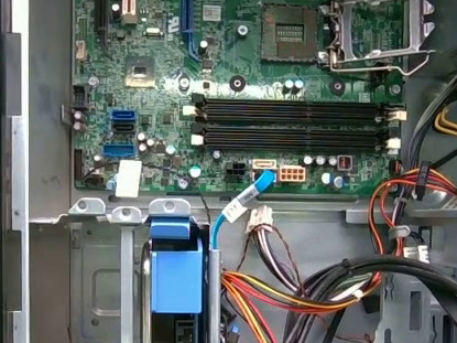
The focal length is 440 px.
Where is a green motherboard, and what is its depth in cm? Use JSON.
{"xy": [200, 82], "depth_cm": 31.9}
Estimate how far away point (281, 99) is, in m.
0.318
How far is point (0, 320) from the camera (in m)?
0.165
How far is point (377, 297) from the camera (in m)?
0.337
